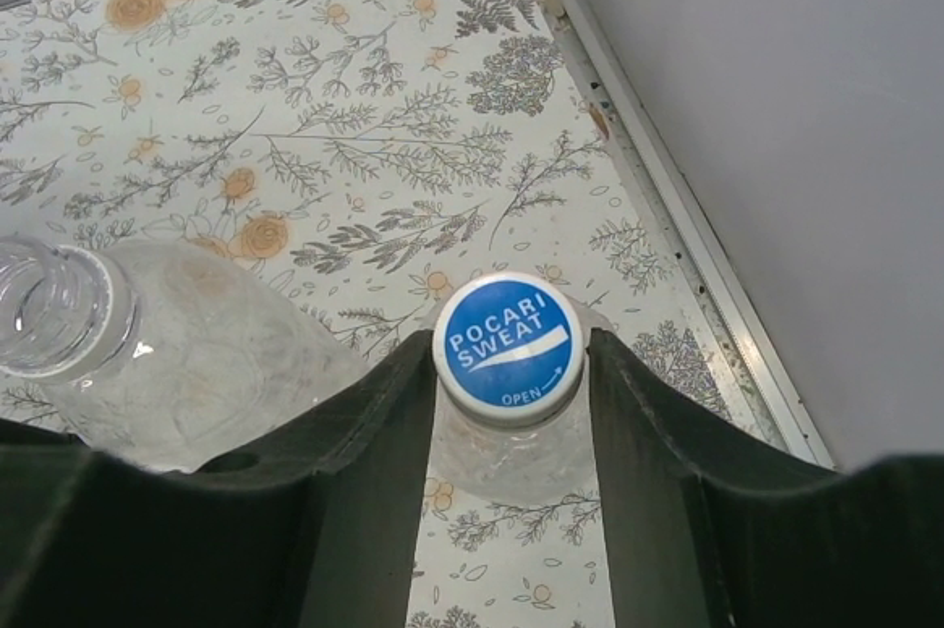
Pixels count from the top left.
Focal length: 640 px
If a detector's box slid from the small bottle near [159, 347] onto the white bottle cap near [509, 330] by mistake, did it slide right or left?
right
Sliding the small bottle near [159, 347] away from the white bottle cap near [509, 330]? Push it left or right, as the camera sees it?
left
